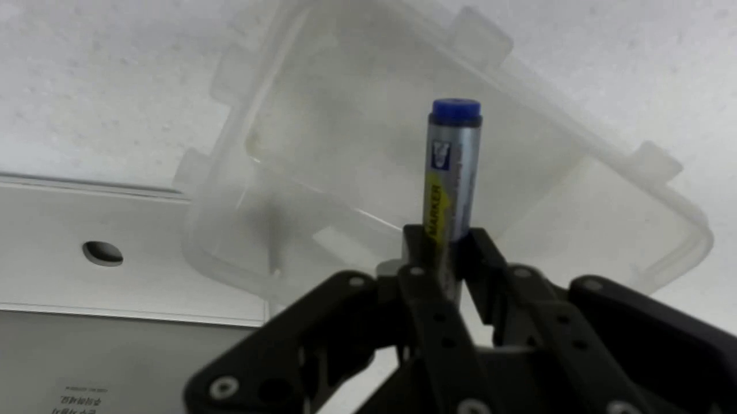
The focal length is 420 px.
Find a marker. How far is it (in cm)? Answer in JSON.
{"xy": [454, 119], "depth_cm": 13.8}
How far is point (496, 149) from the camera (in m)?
0.222
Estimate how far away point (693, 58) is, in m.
0.194
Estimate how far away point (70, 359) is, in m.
0.242
